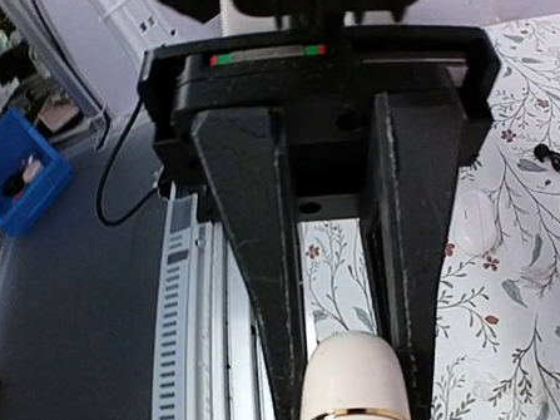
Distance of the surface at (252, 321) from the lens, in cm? 39.9 cm
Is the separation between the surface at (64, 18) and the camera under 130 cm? yep
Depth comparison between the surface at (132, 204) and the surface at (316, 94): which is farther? the surface at (132, 204)
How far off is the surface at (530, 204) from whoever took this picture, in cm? 36.5 cm
